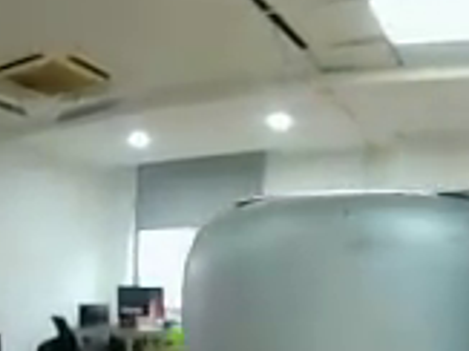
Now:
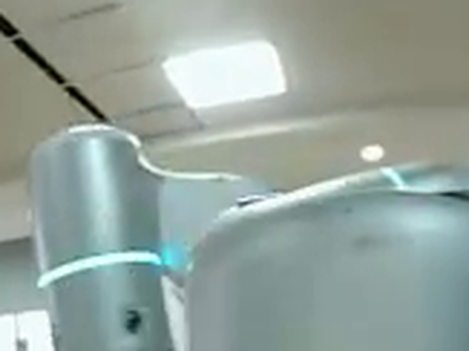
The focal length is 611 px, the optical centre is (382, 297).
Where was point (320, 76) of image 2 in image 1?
out of view
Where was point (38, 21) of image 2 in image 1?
out of view
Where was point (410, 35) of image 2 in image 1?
out of view
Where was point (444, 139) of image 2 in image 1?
out of view
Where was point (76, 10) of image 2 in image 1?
out of view
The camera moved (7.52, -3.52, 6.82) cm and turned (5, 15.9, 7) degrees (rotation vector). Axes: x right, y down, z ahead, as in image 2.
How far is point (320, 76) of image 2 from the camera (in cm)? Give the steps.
Same point in image 1: out of view, so can't triangulate
Depth by eye ≈ 343.4 cm
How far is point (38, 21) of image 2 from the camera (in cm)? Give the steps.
Same point in image 1: out of view, so can't triangulate
Depth by eye ≈ 221.9 cm
